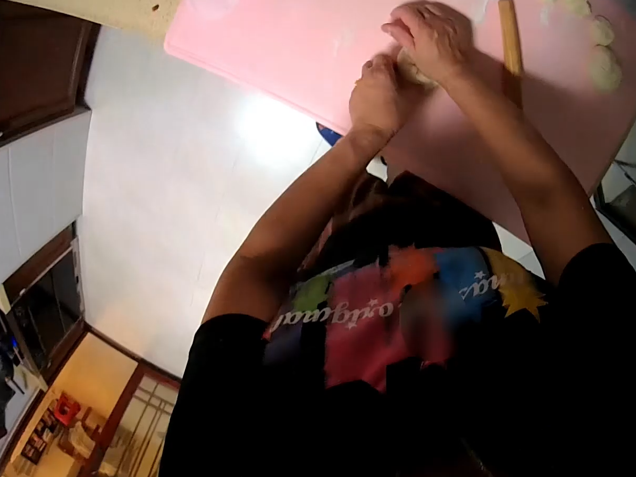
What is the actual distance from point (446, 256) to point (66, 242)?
2.456 m

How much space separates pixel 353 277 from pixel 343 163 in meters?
0.140

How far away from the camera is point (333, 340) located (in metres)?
0.218

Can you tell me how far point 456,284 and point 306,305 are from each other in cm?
11.6

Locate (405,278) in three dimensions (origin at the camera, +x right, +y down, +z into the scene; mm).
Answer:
(69, 32, 249)

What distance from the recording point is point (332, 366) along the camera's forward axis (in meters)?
0.203

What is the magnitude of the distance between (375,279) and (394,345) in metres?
0.065

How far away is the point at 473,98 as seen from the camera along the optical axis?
338mm

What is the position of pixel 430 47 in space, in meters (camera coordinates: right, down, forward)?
(0.141, -0.239, 0.338)

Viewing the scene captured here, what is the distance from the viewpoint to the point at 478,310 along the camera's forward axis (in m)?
0.199

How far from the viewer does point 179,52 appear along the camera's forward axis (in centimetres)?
42.5

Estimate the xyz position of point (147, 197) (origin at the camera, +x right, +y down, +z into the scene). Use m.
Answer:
(-0.891, -0.194, 1.517)

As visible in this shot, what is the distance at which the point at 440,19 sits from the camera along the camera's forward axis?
328 mm

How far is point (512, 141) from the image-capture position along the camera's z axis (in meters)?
0.303

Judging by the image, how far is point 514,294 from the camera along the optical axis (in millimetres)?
195

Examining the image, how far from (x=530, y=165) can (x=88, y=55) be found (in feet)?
5.847

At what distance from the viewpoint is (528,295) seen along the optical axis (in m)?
0.193

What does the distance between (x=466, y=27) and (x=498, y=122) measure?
0.178 meters
